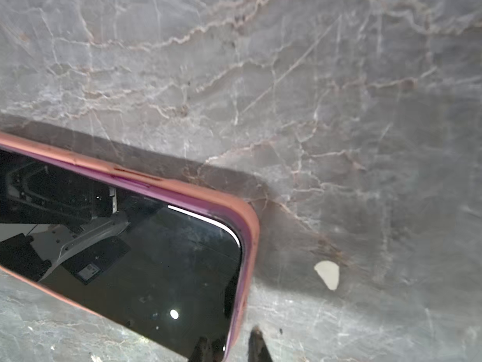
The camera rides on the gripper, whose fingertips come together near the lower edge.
Depth aside, aligning with the pink phone case located at [249, 236] needs a move of 0.9 cm to the right and 3.3 cm up.
The depth of the pink phone case located at [249, 236] is 9.8 cm.
